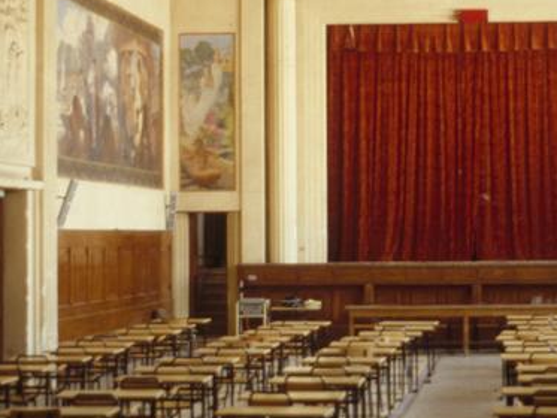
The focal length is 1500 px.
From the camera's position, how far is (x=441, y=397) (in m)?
21.3

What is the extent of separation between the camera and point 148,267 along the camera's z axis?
1184 inches

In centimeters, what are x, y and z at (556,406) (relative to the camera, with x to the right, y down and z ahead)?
(233, 166, 1254)

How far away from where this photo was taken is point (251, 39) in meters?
32.5

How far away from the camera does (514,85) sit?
34.6 meters

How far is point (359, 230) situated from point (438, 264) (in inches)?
210

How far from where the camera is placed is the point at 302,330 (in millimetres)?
22924

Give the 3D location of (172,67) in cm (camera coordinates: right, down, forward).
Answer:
(-228, -303, 3218)

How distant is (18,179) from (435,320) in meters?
10.4

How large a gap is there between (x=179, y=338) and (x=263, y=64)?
8243 millimetres

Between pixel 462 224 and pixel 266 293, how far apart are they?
6584 mm

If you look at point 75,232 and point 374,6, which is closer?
point 75,232

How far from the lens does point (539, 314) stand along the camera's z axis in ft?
93.2

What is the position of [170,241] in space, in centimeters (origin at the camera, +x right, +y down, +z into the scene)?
(-227, 67, 3184)

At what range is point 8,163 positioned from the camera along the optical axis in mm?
22168

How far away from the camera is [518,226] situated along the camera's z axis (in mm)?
34844

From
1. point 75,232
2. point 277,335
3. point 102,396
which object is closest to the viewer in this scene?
point 102,396

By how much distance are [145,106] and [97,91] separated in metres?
3.26

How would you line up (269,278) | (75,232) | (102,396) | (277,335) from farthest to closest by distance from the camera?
1. (269,278)
2. (75,232)
3. (277,335)
4. (102,396)

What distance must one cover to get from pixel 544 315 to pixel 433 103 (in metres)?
8.41

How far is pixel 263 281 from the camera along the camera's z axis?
100 feet

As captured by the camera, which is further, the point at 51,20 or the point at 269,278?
the point at 269,278
